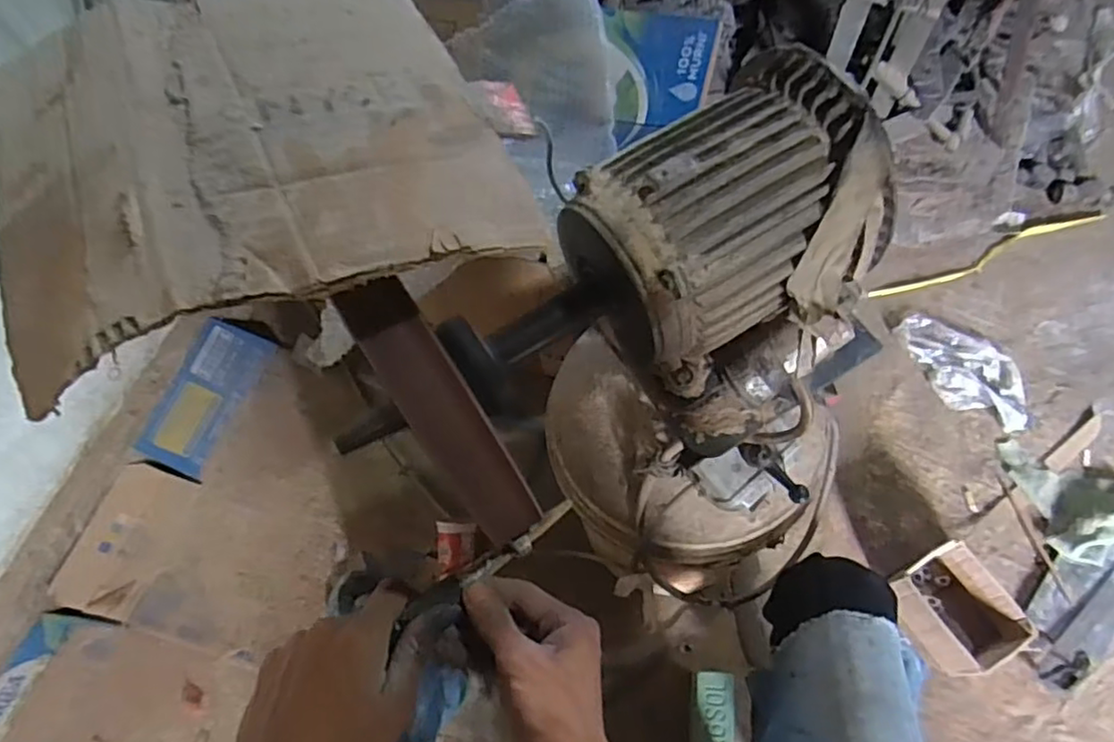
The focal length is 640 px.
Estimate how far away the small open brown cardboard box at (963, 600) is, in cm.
90.8
